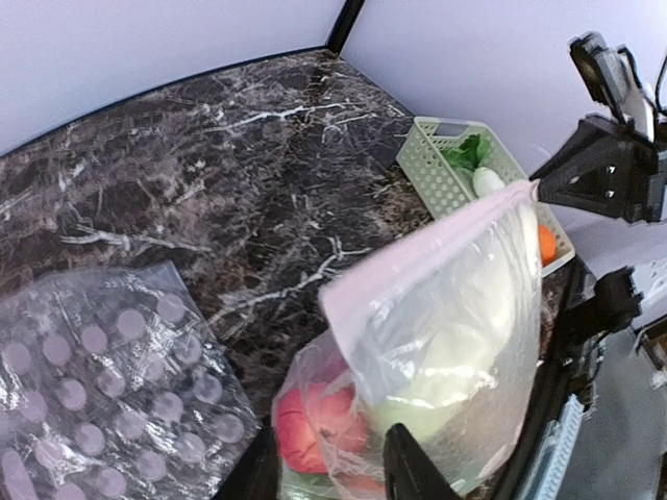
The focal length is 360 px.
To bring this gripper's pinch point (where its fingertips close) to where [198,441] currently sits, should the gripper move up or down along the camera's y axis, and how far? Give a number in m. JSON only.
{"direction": "down", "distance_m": 0.110}

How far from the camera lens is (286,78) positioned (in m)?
0.590

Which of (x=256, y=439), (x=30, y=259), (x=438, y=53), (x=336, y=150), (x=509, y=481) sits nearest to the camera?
(x=256, y=439)

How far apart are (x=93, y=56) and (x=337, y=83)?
44.1 centimetres

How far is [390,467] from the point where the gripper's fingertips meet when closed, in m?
0.018

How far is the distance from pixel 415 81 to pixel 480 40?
17.8 centimetres

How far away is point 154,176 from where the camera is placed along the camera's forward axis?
391 mm

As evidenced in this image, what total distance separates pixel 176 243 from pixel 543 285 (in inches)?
22.91

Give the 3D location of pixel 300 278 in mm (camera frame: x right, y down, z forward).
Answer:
(-26, 30, 392)

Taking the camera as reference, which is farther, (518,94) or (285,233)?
(518,94)

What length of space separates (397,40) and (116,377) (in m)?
0.780

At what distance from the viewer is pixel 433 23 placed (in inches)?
23.85

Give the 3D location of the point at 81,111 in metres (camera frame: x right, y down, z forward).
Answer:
(-0.348, -0.200, 0.404)

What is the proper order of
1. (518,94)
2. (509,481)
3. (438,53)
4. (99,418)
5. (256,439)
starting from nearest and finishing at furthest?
1. (256,439)
2. (99,418)
3. (509,481)
4. (518,94)
5. (438,53)

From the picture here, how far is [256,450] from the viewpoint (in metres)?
0.076

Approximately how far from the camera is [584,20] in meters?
0.419

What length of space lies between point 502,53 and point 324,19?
1.256 feet

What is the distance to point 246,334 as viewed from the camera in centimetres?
33.7

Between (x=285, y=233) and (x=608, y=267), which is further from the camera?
(x=608, y=267)

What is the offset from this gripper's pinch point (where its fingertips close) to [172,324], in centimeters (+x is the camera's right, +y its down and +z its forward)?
(-14.1, 1.2, 20.9)

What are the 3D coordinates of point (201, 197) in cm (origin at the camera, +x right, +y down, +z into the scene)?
(-14.4, -6.4, 40.0)

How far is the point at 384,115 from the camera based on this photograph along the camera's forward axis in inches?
25.02

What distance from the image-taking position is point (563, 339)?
490mm

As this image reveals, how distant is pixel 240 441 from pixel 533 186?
320mm

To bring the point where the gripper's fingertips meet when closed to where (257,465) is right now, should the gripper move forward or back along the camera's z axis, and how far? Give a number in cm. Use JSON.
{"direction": "back", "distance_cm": 2.3}

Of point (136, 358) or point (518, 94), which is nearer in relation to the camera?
point (136, 358)

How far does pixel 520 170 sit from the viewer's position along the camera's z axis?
0.559 metres
